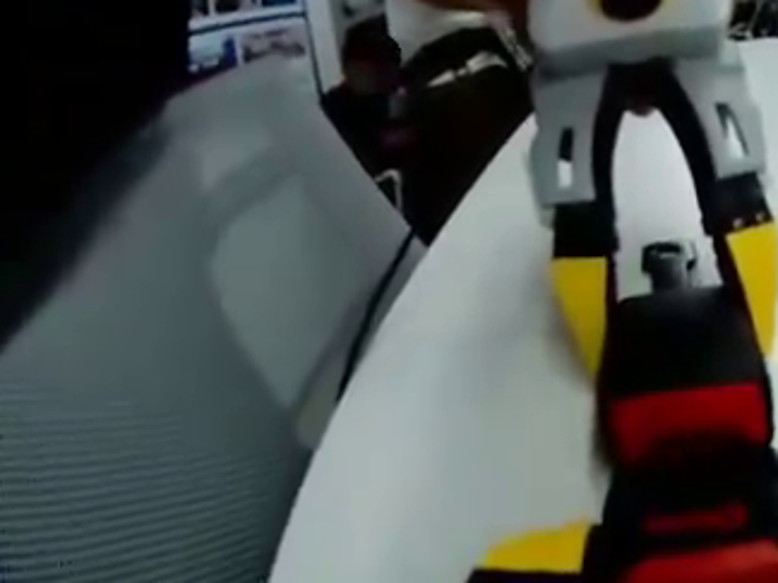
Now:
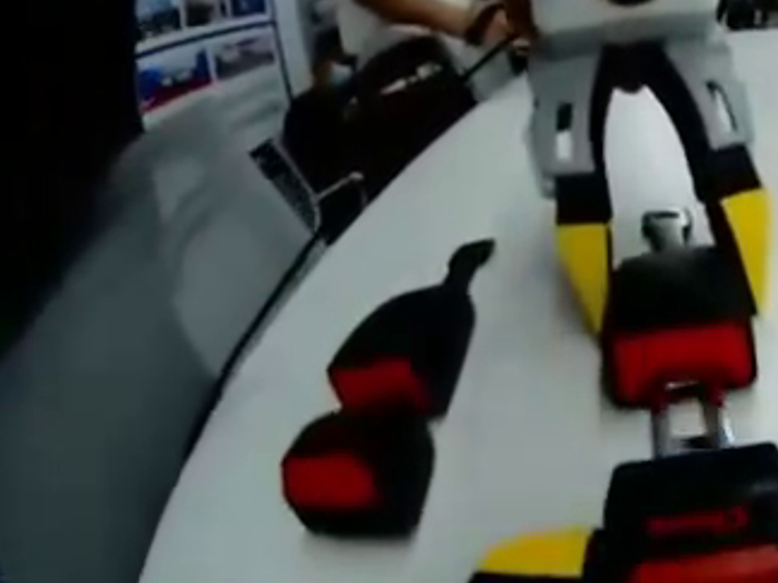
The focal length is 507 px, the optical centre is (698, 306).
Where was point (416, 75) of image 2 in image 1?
[466, 68]
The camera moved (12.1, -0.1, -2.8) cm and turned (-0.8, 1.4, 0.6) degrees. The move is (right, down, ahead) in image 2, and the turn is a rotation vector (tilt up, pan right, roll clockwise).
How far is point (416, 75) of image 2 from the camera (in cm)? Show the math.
In image 1: (466, 68)
Lens distortion: too large to triangulate
Depth by eye ≈ 95.2 cm
